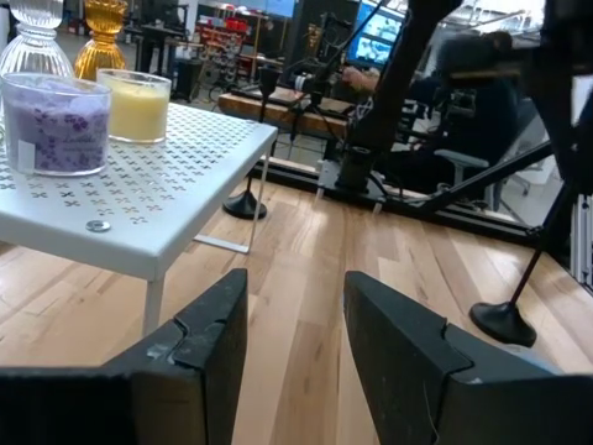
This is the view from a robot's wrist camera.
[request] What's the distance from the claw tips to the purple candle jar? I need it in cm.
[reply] The fingertips are 17.2 cm from the purple candle jar.
